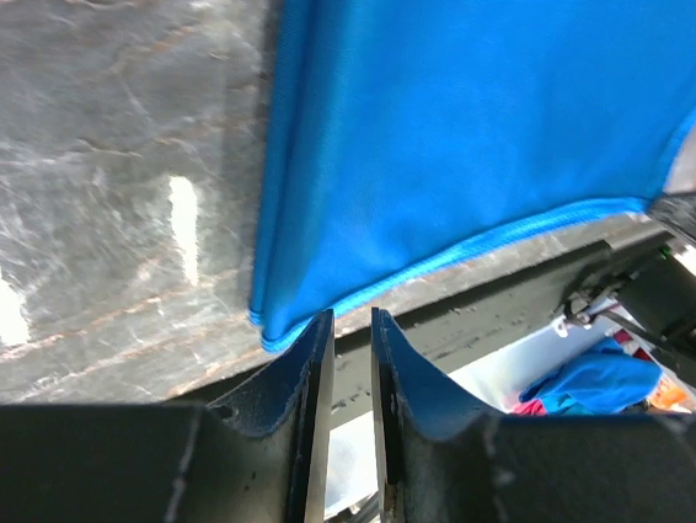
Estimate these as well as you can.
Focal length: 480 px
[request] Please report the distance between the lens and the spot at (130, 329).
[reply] 15.5 centimetres
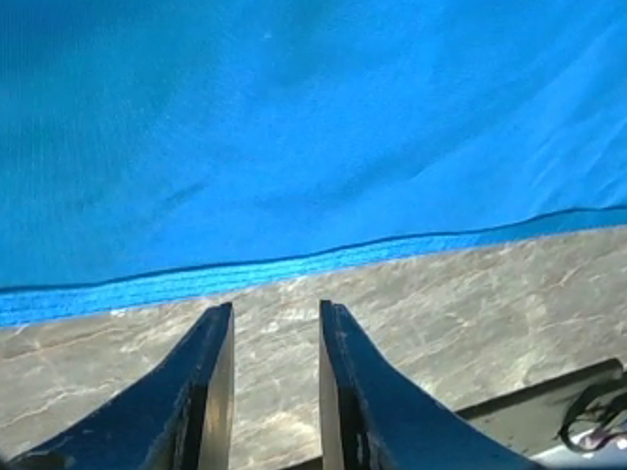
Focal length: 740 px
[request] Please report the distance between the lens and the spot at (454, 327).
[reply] 34.1 centimetres
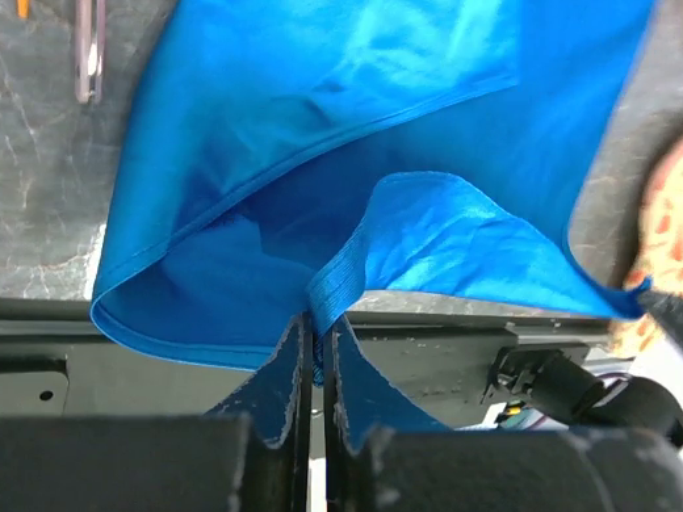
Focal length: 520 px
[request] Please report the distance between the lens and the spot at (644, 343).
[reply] 67.0 centimetres
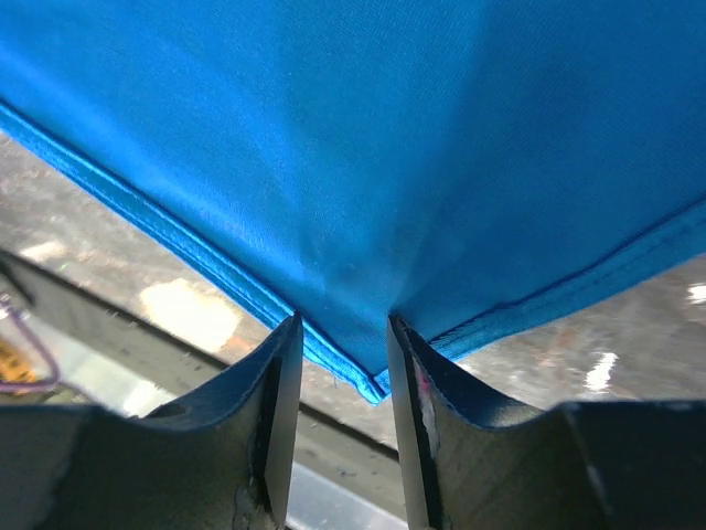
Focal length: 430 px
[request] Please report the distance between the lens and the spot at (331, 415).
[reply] 25.3 centimetres
